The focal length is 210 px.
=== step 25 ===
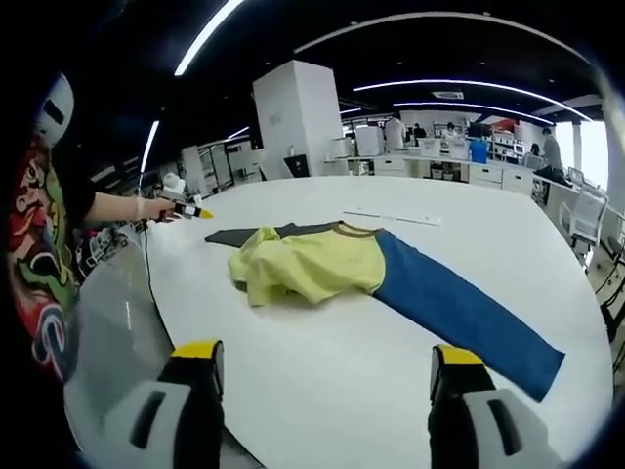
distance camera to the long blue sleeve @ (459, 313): 23 centimetres.
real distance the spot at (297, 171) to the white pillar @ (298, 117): 88 centimetres.
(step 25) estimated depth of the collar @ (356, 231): 50 centimetres.
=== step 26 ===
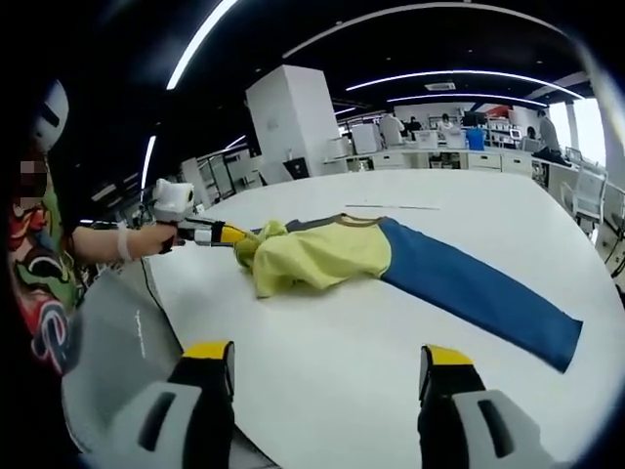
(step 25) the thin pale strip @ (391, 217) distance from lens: 56 centimetres.
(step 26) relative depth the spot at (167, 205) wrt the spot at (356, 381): 11 centimetres.
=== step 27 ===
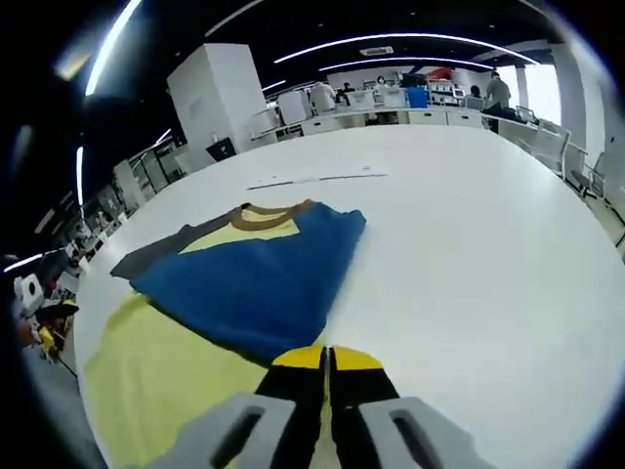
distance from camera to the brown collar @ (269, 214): 28 centimetres.
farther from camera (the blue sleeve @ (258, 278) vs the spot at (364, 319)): The blue sleeve @ (258, 278).
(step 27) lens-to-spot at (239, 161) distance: 82 centimetres.
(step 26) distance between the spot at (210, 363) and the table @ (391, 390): 16 centimetres.
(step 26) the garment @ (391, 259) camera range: 32 centimetres.
